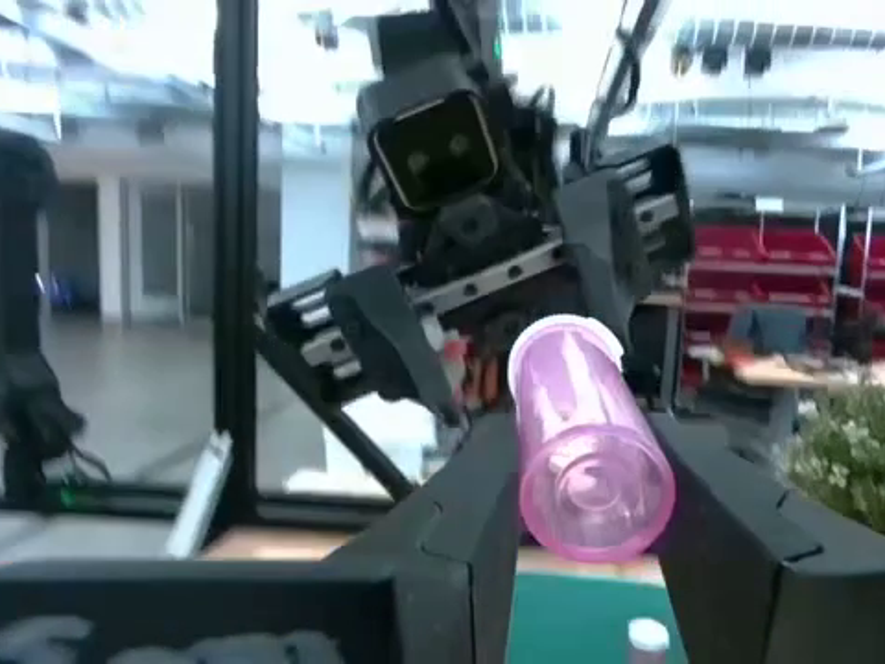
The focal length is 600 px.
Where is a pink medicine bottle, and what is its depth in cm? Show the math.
Position in the image: (578, 443)
Edges: (521, 444), (651, 432)
Span in pixels = √((651 - 521)² + (444 - 432)²) = 131 px
Physical span ≈ 2.0 cm
Depth = focal length × physical span / span in pixels = 600 × 2.0 / 131 = 9.2 cm
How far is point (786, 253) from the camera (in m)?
4.15
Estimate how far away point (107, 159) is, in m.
4.53
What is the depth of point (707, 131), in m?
4.53
